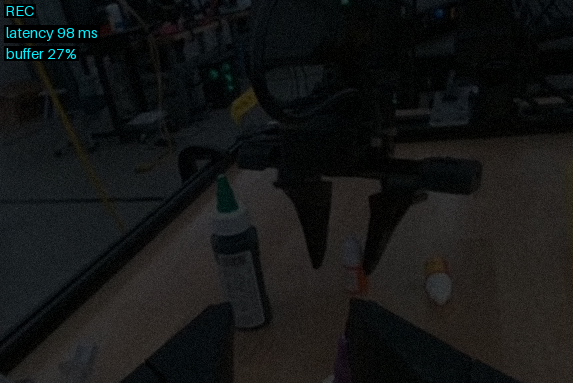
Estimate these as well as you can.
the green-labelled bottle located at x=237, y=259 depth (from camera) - 359 mm
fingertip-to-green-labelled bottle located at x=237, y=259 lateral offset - left: 13 mm
